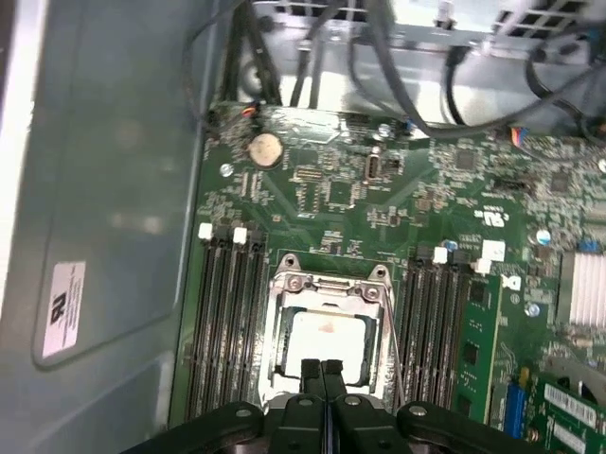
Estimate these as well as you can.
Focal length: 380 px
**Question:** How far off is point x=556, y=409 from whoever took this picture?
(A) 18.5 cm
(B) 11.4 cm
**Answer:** (A)

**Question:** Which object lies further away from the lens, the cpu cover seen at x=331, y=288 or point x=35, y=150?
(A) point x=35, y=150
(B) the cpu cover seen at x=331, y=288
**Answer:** (B)

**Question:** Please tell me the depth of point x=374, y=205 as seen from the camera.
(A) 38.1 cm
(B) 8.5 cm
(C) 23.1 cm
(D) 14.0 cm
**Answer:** (C)

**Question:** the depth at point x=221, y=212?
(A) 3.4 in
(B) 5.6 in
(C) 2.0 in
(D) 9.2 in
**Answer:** (D)

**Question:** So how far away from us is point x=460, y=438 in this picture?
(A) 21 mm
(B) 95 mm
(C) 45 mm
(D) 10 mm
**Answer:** (B)

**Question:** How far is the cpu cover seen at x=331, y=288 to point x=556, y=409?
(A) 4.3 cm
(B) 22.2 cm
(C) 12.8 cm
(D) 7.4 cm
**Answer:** (C)

